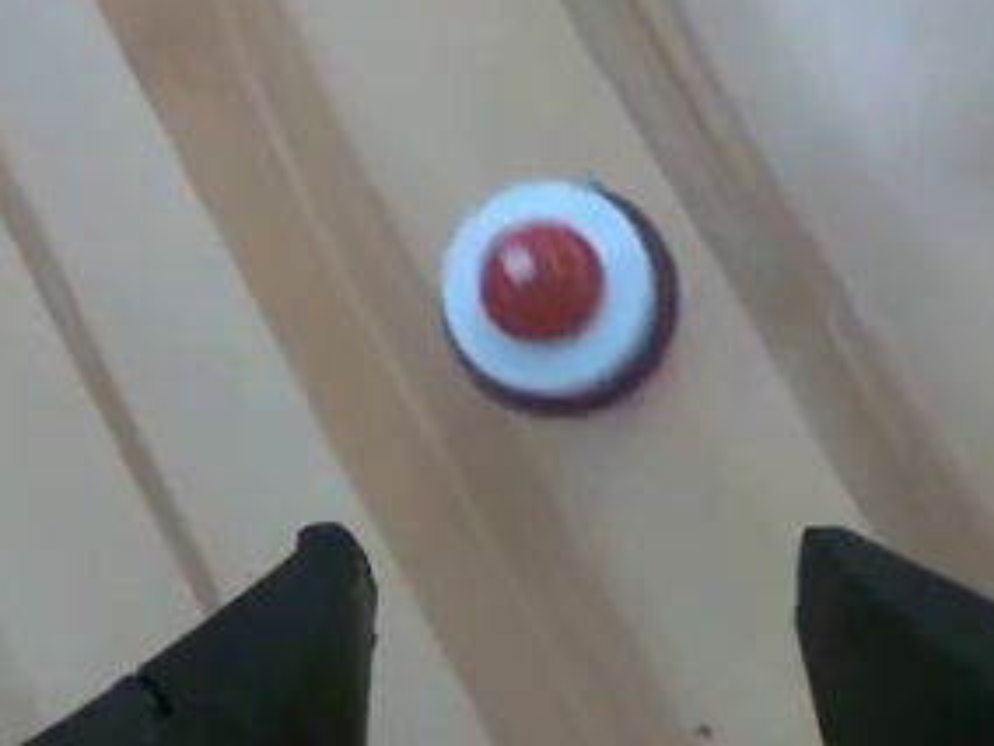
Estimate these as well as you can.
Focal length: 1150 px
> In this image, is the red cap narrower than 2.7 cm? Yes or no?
yes
